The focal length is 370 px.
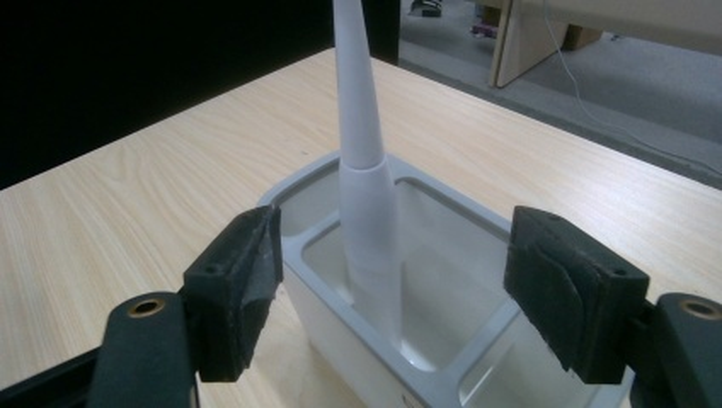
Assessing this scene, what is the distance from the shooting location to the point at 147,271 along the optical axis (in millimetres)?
287

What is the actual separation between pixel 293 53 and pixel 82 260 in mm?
432

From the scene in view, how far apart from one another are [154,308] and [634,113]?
203.1cm

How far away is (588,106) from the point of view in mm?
1667

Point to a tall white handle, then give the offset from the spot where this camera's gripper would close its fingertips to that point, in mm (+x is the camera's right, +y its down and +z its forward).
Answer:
[366, 170], offset (-6, -20, 14)

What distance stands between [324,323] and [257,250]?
8.6 cm

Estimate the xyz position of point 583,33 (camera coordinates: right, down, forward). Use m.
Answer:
(1.228, -0.945, 2.010)

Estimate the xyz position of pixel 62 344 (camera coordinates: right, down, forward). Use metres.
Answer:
(-0.202, 0.095, 0.250)

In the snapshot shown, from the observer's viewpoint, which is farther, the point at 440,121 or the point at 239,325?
the point at 440,121

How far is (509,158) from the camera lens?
1.146 ft

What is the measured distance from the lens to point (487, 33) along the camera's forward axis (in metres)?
2.230

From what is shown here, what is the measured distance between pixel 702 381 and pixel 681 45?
5.614 feet

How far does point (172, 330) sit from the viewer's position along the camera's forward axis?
0.058 metres

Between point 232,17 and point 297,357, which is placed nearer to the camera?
point 297,357

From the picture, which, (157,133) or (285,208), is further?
(157,133)

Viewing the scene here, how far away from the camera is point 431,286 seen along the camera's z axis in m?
0.220

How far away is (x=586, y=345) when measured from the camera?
0.230 ft

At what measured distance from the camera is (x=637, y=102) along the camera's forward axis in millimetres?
1664
